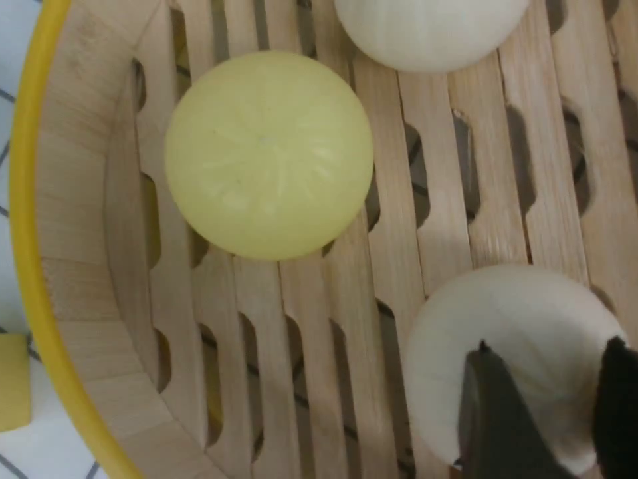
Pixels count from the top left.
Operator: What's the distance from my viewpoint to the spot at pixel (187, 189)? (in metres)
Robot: Its depth is about 0.148 m.
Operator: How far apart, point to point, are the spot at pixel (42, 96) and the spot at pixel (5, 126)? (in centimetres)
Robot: roughly 7.5 cm
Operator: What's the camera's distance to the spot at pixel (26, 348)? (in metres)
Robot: Roughly 0.214 m.
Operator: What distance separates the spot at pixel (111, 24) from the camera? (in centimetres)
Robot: The spot at pixel (111, 24) sits about 18.5 cm away.
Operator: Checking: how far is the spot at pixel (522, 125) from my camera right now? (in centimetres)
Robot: Depth: 16.9 cm.
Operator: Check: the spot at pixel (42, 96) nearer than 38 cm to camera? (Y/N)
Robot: Y.
